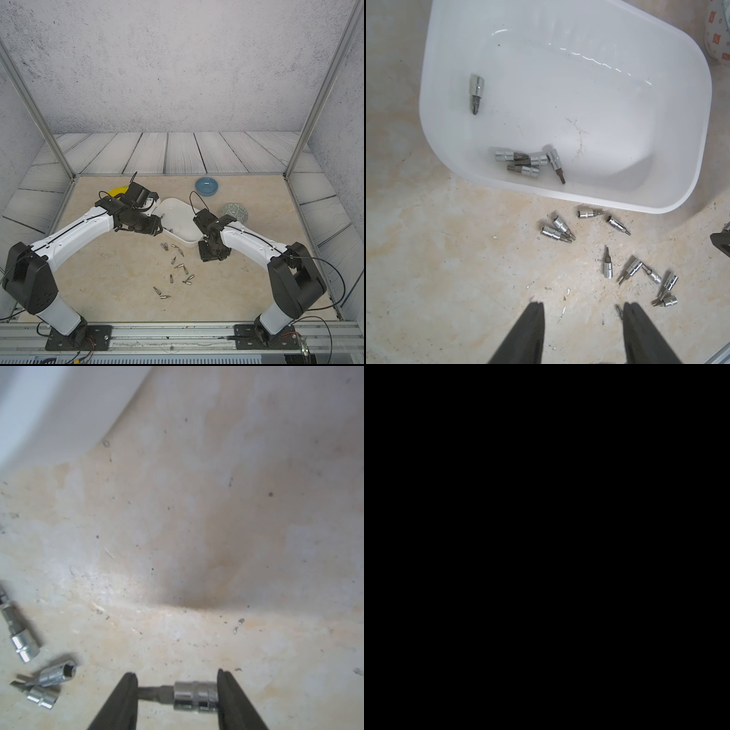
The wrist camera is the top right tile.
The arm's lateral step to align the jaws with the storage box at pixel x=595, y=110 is 2 centimetres right.
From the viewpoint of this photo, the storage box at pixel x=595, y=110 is 24 centimetres away.
